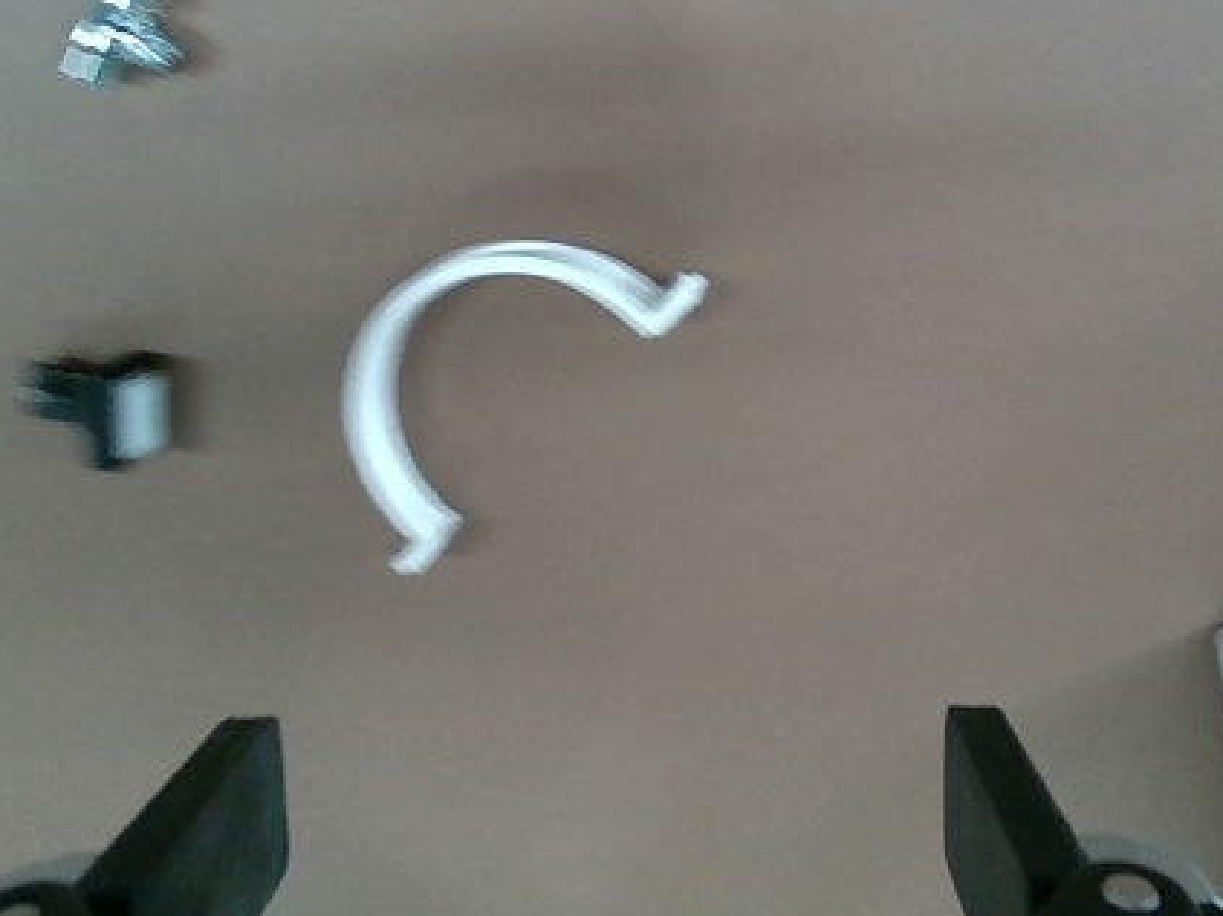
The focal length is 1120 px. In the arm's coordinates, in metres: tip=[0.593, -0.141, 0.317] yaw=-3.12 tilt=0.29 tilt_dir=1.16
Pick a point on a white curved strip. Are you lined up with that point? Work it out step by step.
White curved strip: at (614, 284)
Going straight down, the gripper lands at: (761, 186)
Error right in the image ≈ -0.061 m
Error up in the image ≈ -0.039 m
Image right, in the arm's axes = (cos(yaw), sin(yaw)) = (cos(-3.12), sin(-3.12)) = (-1.000, -0.022)
Image up, in the arm's axes = (-sin(yaw), cos(yaw)) = (0.022, -1.000)
Move = error right * image right + error up * image up = -0.061 * (-1.000, -0.022) + (-0.039) * (0.022, -1.000) = (0.060, 0.040) m
Target = tip + move = (0.593, -0.141) + (0.060, 0.040) = (0.653, -0.101) m
Distance to move = sqrt(0.060^2 + 0.040^2) = 0.072 m
Lined up (within 0.02 m)? 0.072 >= 0.02, so no
